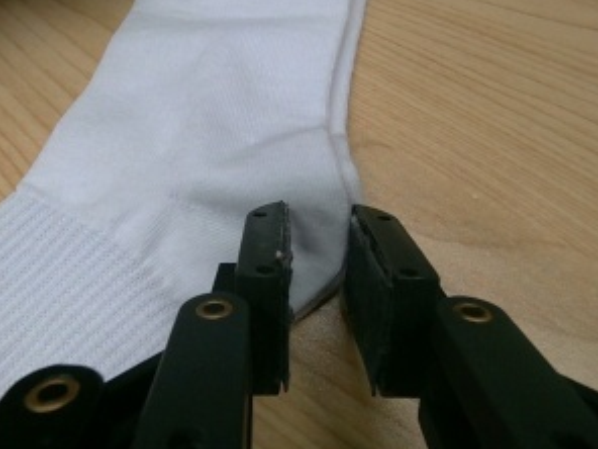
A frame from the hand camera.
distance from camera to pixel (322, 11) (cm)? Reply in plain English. The distance between the camera and pixel (322, 11) comes out to 16.1 centimeters.
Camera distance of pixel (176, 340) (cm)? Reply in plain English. Pixel (176, 340) appears at a camera distance of 6.0 centimeters.
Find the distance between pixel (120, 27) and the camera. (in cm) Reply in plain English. The camera is separated from pixel (120, 27) by 16.3 centimeters.
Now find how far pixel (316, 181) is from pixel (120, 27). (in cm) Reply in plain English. The 3D distance between pixel (120, 27) and pixel (316, 181) comes to 11.2 centimeters.
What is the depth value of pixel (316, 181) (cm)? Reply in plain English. Measured from the camera, pixel (316, 181) is 10.6 centimeters away.
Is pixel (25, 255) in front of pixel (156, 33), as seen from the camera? Yep.
